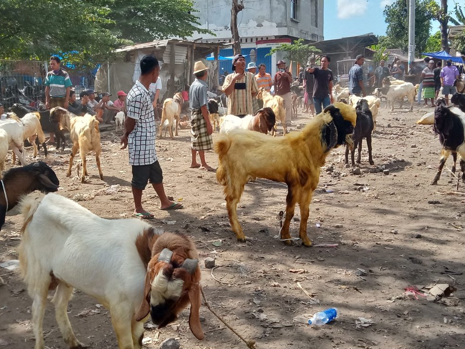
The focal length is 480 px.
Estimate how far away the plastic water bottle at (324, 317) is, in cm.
373.4
